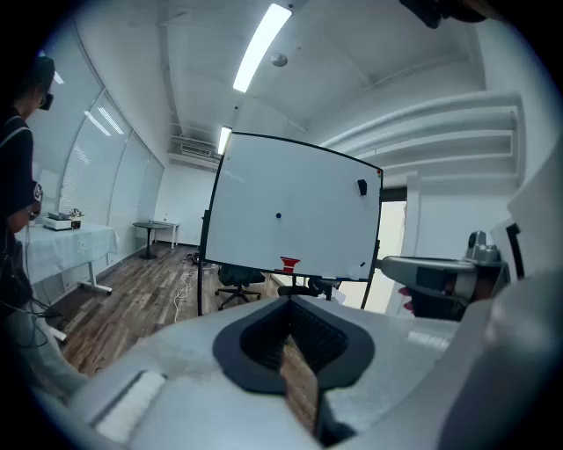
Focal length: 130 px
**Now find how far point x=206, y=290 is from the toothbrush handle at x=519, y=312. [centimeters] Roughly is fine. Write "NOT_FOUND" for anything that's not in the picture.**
NOT_FOUND

**Locate any magnet and estimate the distance from the camera (centimeters). Write "NOT_FOUND" for anything that's not in the picture.**
x=362, y=187, 85 cm

